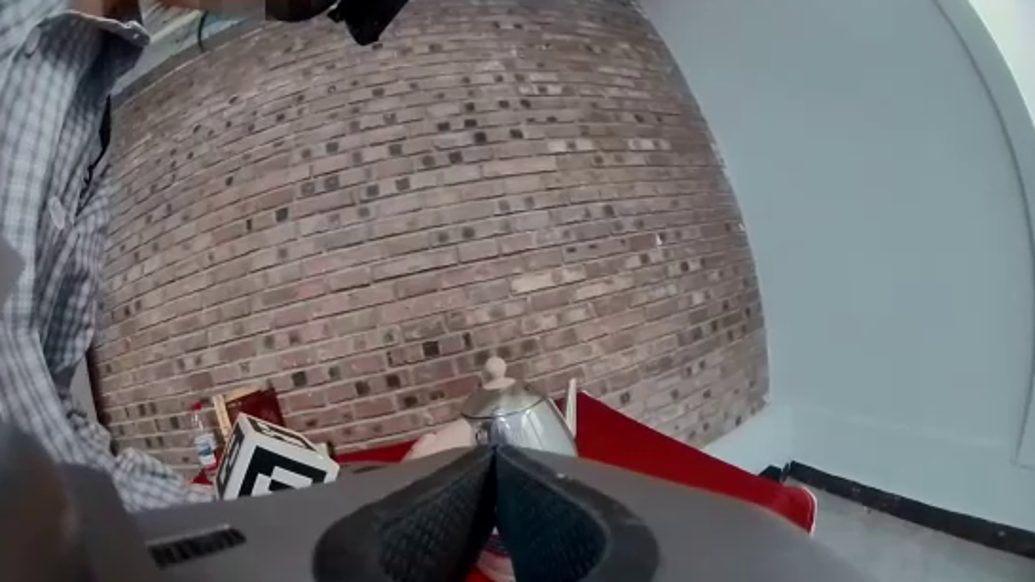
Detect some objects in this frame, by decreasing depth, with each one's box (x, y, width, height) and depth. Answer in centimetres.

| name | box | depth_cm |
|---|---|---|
| silver metal teapot | [461, 356, 115, 101] | 27.5 |
| black and white marker cube | [216, 413, 123, 86] | 13.7 |

